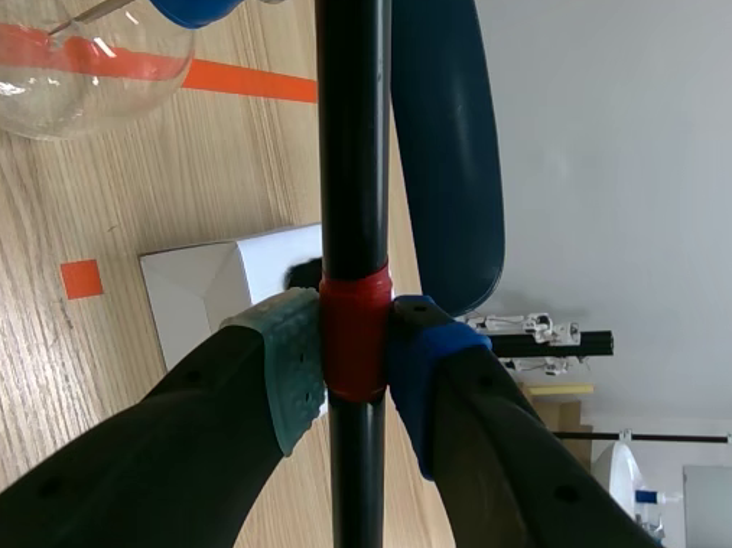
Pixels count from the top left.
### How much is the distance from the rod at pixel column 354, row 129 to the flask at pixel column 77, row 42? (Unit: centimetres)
Straight line: 19.3 cm.

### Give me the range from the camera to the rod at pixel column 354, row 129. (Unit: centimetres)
10.1 cm or so.

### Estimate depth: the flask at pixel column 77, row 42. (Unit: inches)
9.5 in, roughly.

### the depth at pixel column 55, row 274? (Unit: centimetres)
I'd say 29.6 cm.

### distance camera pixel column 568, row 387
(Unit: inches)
I'd say 90.3 in.

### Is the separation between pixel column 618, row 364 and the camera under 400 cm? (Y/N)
Y

